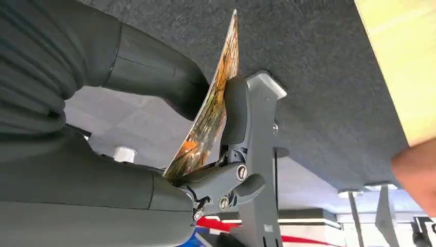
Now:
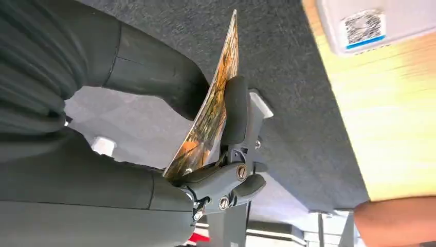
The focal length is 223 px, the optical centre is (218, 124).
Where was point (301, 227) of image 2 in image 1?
[332, 209]
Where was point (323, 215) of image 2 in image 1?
[353, 193]
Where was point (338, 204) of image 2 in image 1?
[368, 179]
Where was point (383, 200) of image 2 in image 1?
[424, 142]
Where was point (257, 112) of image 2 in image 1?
[270, 94]
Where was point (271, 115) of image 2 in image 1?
[285, 94]
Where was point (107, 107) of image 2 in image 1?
[122, 116]
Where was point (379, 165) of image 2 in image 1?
[416, 94]
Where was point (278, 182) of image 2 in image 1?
[302, 165]
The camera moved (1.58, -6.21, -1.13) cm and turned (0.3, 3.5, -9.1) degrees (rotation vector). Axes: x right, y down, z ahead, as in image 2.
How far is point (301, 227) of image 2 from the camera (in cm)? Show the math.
Same point in image 1: (332, 209)
Lens distortion: small
Without the rotation = (332, 209) rotated by (-0.3, -3.5, 9.1) degrees = (301, 224)
Disparity in y = 224 − 227 = -3 px, too small to triangulate
Estimated depth ≈ 511.0 cm
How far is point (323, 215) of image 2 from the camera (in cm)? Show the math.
Same point in image 1: (353, 193)
Lens distortion: small
Without the rotation = (353, 193) rotated by (-0.3, -3.5, 9.1) degrees = (323, 211)
Disparity in y = 211 − 215 = -4 px, too small to triangulate
Estimated depth ≈ 363.1 cm
